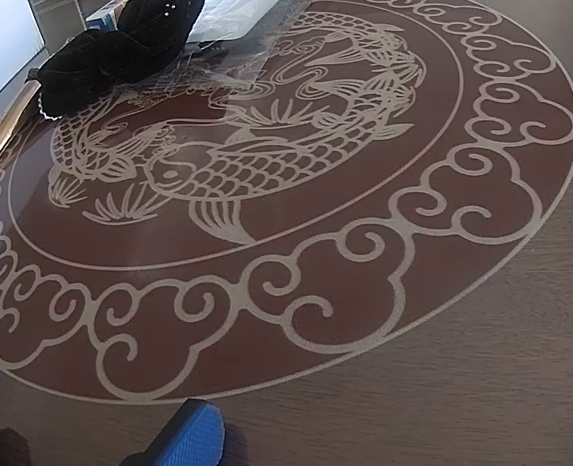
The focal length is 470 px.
Question: The black bow at pixel <128, 48> — depth?
(A) 0.136 metres
(B) 0.237 metres
Answer: B

Question: What's the distance between the black bow at pixel <128, 48> and the fish medallion at pixel <257, 177>?
(A) 0.479 metres
(B) 0.247 metres
(C) 0.066 metres
(D) 0.128 metres
Answer: D

Question: The point at <161, 297> or the fish medallion at pixel <257, 177>, which one's closer?
(A) the point at <161, 297>
(B) the fish medallion at pixel <257, 177>
Answer: A

